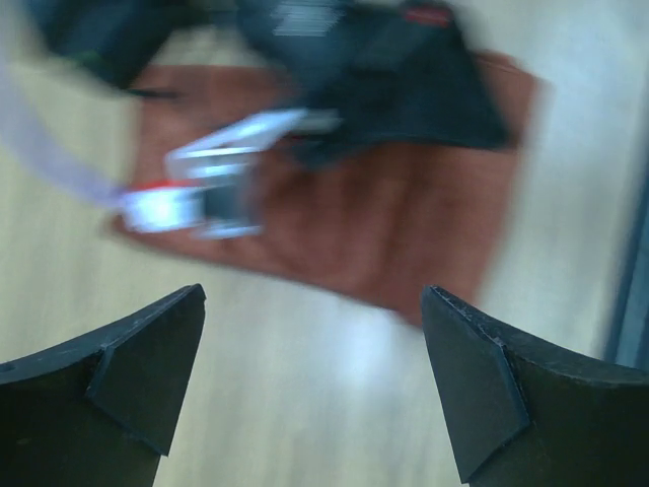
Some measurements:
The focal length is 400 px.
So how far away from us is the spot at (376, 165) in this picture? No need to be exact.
around 25 cm
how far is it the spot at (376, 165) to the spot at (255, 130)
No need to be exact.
around 10 cm
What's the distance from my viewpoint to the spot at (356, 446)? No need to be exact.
around 28 cm
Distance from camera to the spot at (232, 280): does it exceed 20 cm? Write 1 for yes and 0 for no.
1
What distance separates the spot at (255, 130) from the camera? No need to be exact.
around 18 cm
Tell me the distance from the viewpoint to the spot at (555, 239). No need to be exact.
around 24 cm
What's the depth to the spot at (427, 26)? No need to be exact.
around 18 cm
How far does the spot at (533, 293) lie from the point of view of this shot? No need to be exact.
around 24 cm
